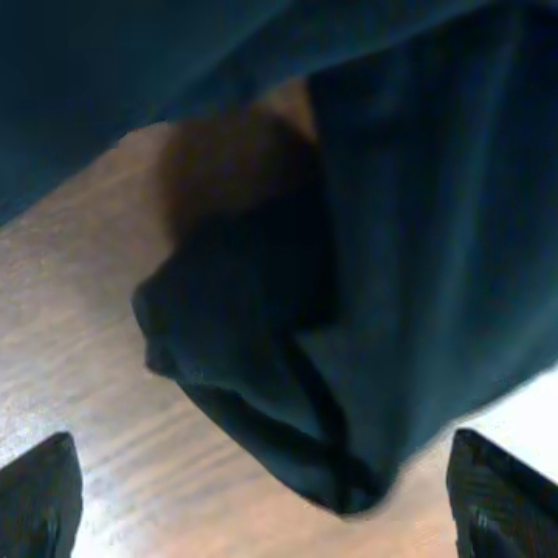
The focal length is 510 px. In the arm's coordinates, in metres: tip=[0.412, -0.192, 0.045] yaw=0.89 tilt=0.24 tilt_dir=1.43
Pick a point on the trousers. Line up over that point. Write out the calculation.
Trousers: at (360, 357)
Going straight down, the gripper lands at: (246, 402)
Offset right in the picture ≈ 0.024 m
Offset up in the picture ≈ 0.012 m
Picture right, in the arm's axes = (cos(yaw), sin(yaw)) = (cos(0.89), sin(0.89)) = (0.629, 0.777)
Picture up, in the arm's axes = (-sin(yaw), cos(yaw)) = (-0.777, 0.629)
Move = offset right × picture right + offset up × picture up = 0.024 × (0.629, 0.777) + 0.012 × (-0.777, 0.629) = (0.006, 0.026) m
Target = tip + move = (0.412, -0.192) + (0.006, 0.026) = (0.418, -0.166) m
Length of the move = √(0.006² + 0.026²) = 0.027 m
Lined up to begin with (within 0.02 m)? 0.027 ≥ 0.02, so no
